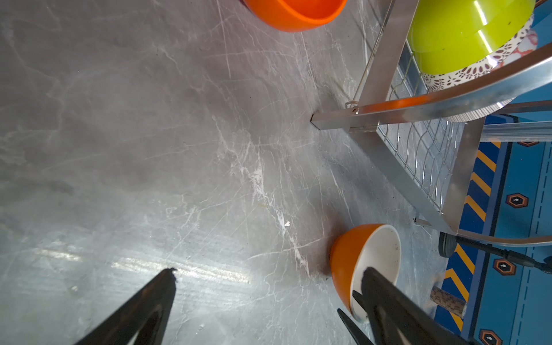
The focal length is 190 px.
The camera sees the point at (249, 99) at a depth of 0.186 m.
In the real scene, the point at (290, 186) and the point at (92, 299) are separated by 0.186 m, point to point.
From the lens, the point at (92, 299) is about 0.135 m away.
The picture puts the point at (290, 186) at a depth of 0.224 m.
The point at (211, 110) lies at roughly 0.167 m from the camera.
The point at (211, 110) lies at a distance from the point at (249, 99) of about 0.039 m.
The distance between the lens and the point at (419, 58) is 0.266 m.
